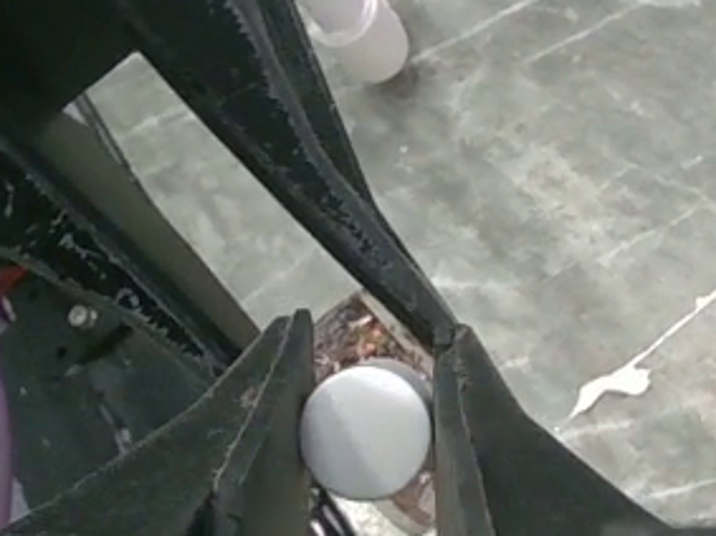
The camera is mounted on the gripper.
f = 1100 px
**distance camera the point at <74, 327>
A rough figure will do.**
Looks like 55 centimeters.

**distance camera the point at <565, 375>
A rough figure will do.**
Looks like 45 centimeters.

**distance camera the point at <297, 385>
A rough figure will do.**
Looks like 12 centimeters.

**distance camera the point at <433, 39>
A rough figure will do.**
Looks like 53 centimeters.

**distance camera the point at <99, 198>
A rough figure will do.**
Looks like 15 centimeters.

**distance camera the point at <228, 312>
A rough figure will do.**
Looks like 17 centimeters.

